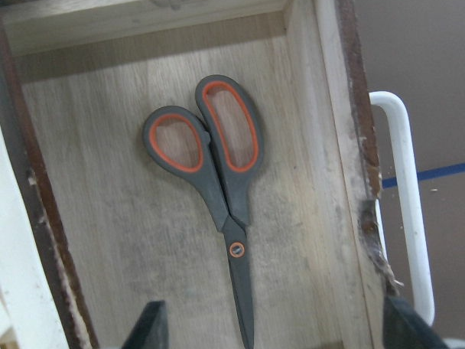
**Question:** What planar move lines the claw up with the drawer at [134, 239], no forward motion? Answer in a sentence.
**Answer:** In the wrist camera view, aligning the jaws with the drawer takes a move of 91 mm to the left and 6 mm up.

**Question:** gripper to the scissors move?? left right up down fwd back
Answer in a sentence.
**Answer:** Measured from the fingertips in the gripper frame, the scissors lie 29 mm to the left, 47 mm up and 89 mm forward.

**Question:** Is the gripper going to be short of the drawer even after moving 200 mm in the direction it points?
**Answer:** No

